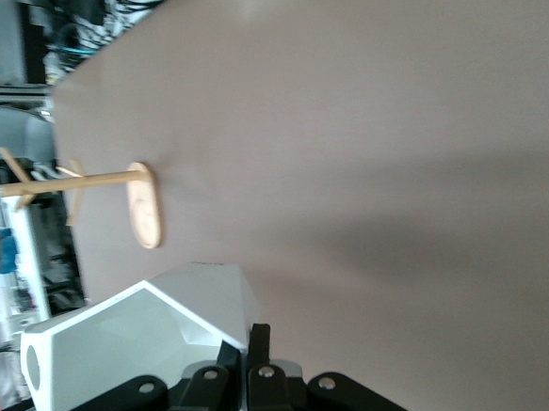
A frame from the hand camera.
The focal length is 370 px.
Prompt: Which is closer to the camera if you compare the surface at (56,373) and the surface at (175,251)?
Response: The surface at (56,373) is nearer.

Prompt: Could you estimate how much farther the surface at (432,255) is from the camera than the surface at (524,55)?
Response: Depth difference is 8.8cm.

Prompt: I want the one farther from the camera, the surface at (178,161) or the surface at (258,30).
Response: The surface at (178,161), it's more distant.

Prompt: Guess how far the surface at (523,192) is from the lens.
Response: Roughly 33.0cm.

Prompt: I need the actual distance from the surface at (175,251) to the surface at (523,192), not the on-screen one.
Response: Just about 72.4cm.

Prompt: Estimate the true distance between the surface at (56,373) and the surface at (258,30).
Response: That's roughly 52.2cm.

